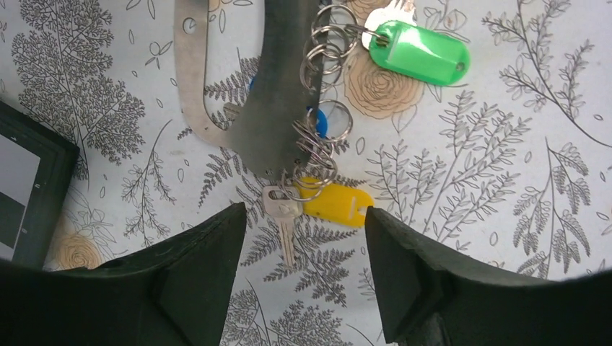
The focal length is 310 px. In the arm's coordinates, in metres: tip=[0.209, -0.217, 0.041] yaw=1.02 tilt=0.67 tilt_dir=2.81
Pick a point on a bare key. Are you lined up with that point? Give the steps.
Bare key: at (281, 208)
Going straight down, the gripper lands at: (312, 197)
Error right in the image: about -0.018 m
Error up in the image: about -0.009 m
Image right, in the arm's axes = (cos(yaw), sin(yaw)) = (cos(1.02), sin(1.02)) = (0.523, 0.852)
Image up, in the arm's axes = (-sin(yaw), cos(yaw)) = (-0.852, 0.523)
Move = error right * image right + error up * image up = -0.018 * (0.523, 0.852) + (-0.009) * (-0.852, 0.523) = (-0.002, -0.020) m
Target = tip + move = (0.209, -0.217) + (-0.002, -0.020) = (0.207, -0.237) m
Distance to move = sqrt((-0.002)^2 + (-0.020)^2) = 0.02010 m
Lined up (within 0.02 m)? 0.02010 >= 0.02, so no
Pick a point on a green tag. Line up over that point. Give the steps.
Green tag: at (419, 53)
Going straight down, the gripper lands at: (312, 197)
Error right in the image: about 0.052 m
Error up in the image: about 0.075 m
Image right, in the arm's axes = (cos(yaw), sin(yaw)) = (cos(1.02), sin(1.02)) = (0.523, 0.852)
Image up, in the arm's axes = (-sin(yaw), cos(yaw)) = (-0.852, 0.523)
Move = error right * image right + error up * image up = 0.052 * (0.523, 0.852) + 0.075 * (-0.852, 0.523) = (-0.037, 0.084) m
Target = tip + move = (0.209, -0.217) + (-0.037, 0.084) = (0.172, -0.133) m
Distance to move = sqrt((-0.037)^2 + 0.084^2) = 0.092 m
Lined up before moving (within 0.02 m)? 0.092 >= 0.02, so no
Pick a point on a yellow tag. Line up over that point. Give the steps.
Yellow tag: at (341, 205)
Going straight down, the gripper lands at: (312, 197)
Error right in the image: about 0.017 m
Error up in the image: about -0.003 m
Image right, in the arm's axes = (cos(yaw), sin(yaw)) = (cos(1.02), sin(1.02)) = (0.523, 0.852)
Image up, in the arm's axes = (-sin(yaw), cos(yaw)) = (-0.852, 0.523)
Move = error right * image right + error up * image up = 0.017 * (0.523, 0.852) + (-0.003) * (-0.852, 0.523) = (0.011, 0.013) m
Target = tip + move = (0.209, -0.217) + (0.011, 0.013) = (0.220, -0.204) m
Distance to move = sqrt(0.011^2 + 0.013^2) = 0.017 m
Lined up before moving (within 0.02 m)? 0.017 < 0.02, so yes
